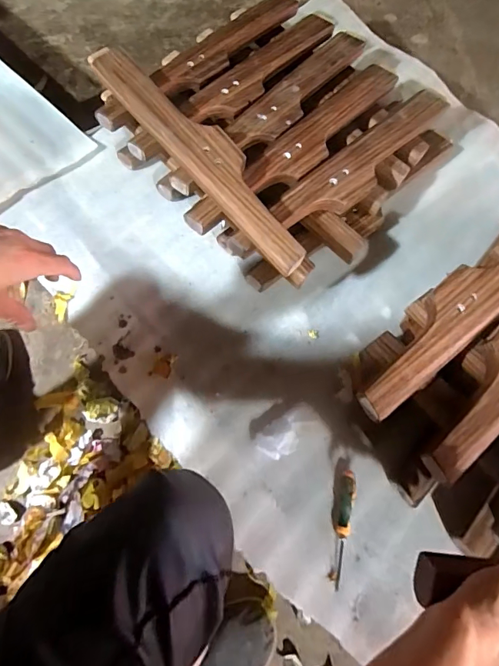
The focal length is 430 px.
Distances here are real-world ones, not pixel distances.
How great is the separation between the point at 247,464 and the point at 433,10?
1542mm

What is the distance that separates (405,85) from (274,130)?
0.46 meters

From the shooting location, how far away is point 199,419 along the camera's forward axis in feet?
2.30

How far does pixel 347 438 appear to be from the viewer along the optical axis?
71.1 cm

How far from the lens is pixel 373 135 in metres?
0.76

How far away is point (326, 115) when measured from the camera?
0.76 m

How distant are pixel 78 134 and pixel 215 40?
0.35m

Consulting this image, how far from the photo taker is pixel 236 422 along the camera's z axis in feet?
2.30

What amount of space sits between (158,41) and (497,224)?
3.397 ft

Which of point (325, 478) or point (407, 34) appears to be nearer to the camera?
point (325, 478)

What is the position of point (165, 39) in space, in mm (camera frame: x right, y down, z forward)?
(-251, -875, 1140)

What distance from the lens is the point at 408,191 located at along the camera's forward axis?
85.9 cm

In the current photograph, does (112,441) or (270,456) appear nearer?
(270,456)

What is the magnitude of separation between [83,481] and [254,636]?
0.34m

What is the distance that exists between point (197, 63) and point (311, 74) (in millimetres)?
228

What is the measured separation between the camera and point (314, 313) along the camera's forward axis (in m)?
0.77

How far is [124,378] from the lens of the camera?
711 mm

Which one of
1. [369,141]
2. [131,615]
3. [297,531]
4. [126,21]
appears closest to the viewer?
[131,615]

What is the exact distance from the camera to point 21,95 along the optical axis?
856 millimetres

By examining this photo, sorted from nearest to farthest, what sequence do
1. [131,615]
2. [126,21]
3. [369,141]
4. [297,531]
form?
[131,615]
[297,531]
[369,141]
[126,21]

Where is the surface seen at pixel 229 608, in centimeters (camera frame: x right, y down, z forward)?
(-3.3, 40.2, 76.6)

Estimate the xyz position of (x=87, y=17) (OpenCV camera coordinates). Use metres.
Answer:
(-0.509, -0.983, 1.167)

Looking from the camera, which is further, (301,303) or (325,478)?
(301,303)
